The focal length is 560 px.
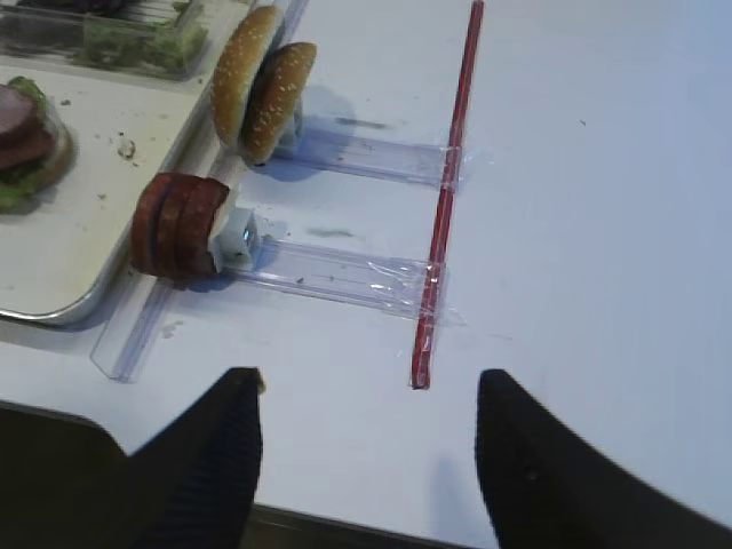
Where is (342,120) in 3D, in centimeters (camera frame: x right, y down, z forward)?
(-2.1, -10.9, 44.5)

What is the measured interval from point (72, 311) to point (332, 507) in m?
0.181

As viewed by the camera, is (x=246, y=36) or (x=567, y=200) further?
(x=567, y=200)

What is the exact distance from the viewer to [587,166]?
42.5 centimetres

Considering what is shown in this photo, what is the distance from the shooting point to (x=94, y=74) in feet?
1.514

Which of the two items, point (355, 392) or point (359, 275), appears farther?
point (359, 275)

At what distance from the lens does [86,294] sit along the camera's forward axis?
0.320m

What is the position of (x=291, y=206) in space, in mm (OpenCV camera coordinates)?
(-55, -36, 395)

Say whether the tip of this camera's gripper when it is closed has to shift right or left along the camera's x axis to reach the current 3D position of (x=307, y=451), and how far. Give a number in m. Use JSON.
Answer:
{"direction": "left", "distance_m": 0.033}

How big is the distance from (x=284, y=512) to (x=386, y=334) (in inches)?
4.44

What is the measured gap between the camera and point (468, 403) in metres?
0.318

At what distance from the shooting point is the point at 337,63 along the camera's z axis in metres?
0.484

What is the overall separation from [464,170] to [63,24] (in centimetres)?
33.6

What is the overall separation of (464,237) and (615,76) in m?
0.229

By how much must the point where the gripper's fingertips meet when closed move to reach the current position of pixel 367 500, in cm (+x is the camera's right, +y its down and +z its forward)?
(0.0, 9.2, 16.8)

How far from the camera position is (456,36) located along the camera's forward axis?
1.680ft

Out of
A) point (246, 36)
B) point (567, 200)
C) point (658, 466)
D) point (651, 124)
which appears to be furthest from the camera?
point (651, 124)

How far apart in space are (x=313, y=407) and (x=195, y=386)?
0.227 ft

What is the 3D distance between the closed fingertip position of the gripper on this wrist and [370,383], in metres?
0.208

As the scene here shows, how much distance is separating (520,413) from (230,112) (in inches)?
11.76

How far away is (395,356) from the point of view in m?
0.333

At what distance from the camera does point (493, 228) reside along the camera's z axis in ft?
1.279

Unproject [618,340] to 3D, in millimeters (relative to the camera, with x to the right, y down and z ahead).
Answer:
(152, 51, 344)

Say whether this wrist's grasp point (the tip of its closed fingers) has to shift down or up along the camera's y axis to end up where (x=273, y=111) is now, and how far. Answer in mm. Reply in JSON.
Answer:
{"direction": "up", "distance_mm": 124}

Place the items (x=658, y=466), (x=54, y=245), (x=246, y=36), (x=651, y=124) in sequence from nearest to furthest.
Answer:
(x=658, y=466), (x=246, y=36), (x=54, y=245), (x=651, y=124)

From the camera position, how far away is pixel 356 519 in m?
0.283
